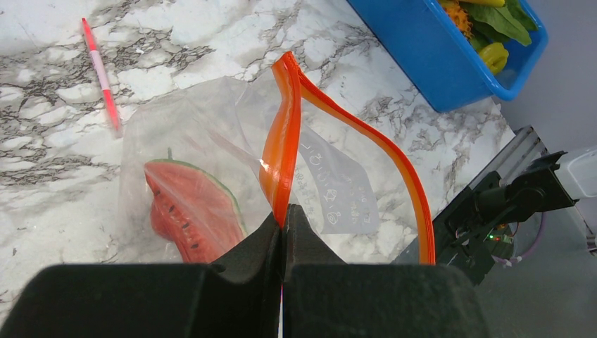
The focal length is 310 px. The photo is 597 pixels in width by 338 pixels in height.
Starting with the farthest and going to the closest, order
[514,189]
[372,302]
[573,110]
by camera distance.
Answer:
[573,110] → [514,189] → [372,302]

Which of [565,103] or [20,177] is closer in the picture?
[20,177]

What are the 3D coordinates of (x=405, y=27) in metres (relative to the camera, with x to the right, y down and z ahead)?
(0.173, -0.241, 0.504)

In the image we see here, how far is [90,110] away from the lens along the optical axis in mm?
317

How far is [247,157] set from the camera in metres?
0.373

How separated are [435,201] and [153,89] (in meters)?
0.447

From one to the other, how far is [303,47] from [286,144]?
0.398 m

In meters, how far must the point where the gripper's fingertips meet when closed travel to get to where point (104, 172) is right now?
0.248

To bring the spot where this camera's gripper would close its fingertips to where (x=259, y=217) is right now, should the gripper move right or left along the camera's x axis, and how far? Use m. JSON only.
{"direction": "left", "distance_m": 0.042}

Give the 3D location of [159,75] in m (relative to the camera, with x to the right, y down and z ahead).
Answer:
(-0.169, -0.116, 0.361)

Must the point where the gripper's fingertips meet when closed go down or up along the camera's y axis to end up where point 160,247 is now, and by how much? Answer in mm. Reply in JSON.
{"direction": "down", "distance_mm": 57}

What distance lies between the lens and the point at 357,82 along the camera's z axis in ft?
1.661

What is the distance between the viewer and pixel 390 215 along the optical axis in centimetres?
45.3

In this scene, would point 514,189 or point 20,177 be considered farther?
point 514,189

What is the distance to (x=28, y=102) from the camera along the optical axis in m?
0.295

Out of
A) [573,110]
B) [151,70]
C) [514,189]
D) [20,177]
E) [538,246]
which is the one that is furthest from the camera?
[573,110]

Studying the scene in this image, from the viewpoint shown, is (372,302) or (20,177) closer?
(372,302)

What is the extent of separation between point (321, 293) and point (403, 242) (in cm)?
45.2

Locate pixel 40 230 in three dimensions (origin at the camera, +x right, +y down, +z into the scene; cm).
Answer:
(-23.4, 5.2, 27.0)

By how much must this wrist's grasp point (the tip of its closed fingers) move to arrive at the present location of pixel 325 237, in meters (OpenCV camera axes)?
(0.039, 0.065, 0.246)

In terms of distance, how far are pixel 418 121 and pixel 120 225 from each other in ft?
1.583

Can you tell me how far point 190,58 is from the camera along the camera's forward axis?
386mm

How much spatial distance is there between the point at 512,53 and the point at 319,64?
406 mm

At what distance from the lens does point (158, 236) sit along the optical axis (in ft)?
1.015

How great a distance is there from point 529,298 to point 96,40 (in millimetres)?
759

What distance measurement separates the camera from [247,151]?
0.373 metres

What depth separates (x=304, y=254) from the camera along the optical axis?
8.6 cm
